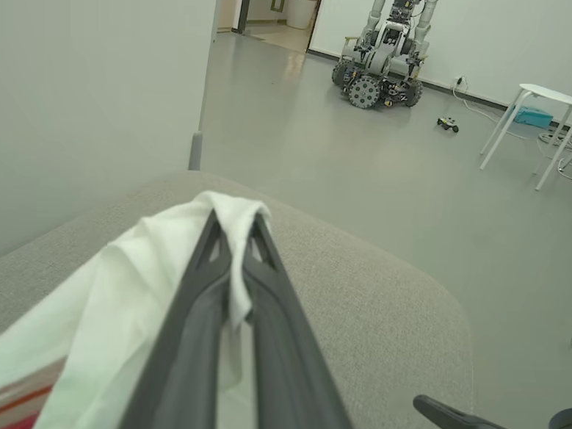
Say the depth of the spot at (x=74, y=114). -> I'd say 64.0 centimetres.
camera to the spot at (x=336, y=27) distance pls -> It's roughly 336.6 centimetres from the lens.
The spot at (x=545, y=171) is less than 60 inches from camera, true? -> no
